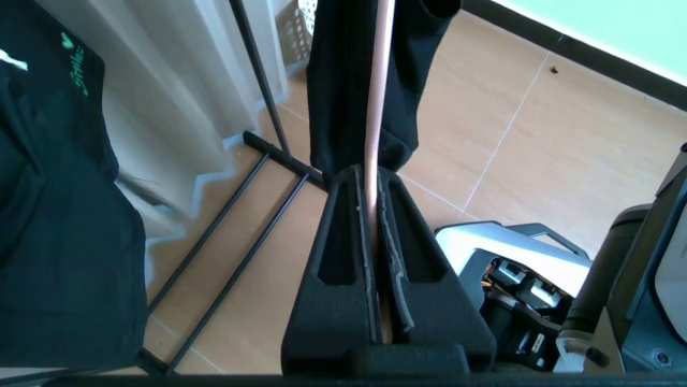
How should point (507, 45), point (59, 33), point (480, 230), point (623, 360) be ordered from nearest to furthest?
1. point (623, 360)
2. point (59, 33)
3. point (480, 230)
4. point (507, 45)

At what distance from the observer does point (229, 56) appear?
1025 millimetres

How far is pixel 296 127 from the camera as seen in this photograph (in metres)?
1.361

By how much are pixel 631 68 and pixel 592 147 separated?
1.148ft

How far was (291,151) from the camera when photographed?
1321 mm

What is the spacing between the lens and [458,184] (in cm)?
127.2

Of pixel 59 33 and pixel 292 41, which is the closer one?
pixel 59 33

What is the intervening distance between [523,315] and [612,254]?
2.005 feet

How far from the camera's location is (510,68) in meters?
1.450

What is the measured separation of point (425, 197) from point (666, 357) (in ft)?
3.293

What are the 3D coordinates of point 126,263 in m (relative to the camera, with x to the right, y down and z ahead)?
(-0.312, 0.102, 0.511)

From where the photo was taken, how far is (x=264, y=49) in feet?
3.733

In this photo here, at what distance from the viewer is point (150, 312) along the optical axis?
114.4cm

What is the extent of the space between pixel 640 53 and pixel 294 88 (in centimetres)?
129.6

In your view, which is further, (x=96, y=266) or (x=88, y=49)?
(x=88, y=49)

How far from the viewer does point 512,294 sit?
99.7 centimetres

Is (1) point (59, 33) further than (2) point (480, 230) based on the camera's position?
No

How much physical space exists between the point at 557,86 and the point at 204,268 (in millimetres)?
1517

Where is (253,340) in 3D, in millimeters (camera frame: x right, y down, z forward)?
(-271, 461, 1108)

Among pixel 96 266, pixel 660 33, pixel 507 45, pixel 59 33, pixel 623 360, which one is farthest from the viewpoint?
pixel 507 45

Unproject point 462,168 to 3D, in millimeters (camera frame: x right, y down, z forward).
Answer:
(451, -96, 1295)

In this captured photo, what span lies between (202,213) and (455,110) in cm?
104.0

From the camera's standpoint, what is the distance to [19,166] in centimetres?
38.0
